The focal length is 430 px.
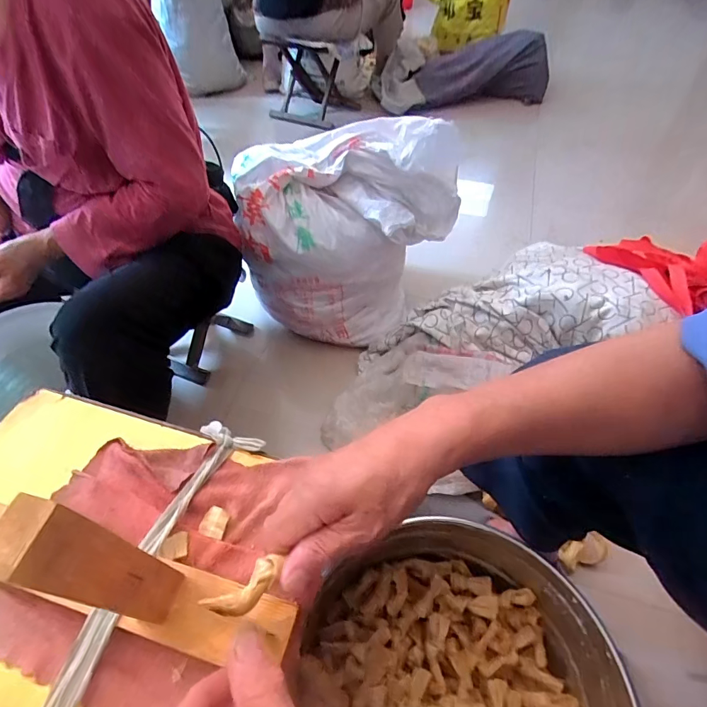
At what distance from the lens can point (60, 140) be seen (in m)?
0.58

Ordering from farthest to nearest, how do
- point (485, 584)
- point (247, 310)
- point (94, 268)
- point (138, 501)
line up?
point (247, 310), point (94, 268), point (485, 584), point (138, 501)

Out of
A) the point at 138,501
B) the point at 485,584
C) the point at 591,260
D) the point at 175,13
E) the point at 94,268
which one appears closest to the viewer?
the point at 138,501

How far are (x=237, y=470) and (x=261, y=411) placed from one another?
2.213 feet

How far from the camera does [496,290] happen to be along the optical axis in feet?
2.91

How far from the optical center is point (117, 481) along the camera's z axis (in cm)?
35.9

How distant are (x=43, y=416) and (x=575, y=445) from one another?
47.1cm

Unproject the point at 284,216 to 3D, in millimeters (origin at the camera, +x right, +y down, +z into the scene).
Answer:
(-130, -258, 813)

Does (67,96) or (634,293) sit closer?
(67,96)

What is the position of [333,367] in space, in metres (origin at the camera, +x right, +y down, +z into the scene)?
(-0.053, 0.037, 1.113)

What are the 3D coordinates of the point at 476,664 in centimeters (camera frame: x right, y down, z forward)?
(13.1, 33.3, 46.2)

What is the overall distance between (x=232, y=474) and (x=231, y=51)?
2339 millimetres

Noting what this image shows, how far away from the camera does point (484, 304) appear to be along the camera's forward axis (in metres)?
0.85

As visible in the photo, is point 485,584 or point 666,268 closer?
point 485,584

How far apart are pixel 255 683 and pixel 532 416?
0.716 feet

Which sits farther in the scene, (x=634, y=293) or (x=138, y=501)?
(x=634, y=293)

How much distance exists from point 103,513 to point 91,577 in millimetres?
156

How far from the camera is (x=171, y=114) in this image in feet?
1.93

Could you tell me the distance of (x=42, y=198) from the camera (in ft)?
2.09

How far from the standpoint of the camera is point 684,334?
0.30 m

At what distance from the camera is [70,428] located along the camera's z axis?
0.41 metres

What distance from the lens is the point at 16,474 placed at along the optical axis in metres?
0.39

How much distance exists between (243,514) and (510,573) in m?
0.32
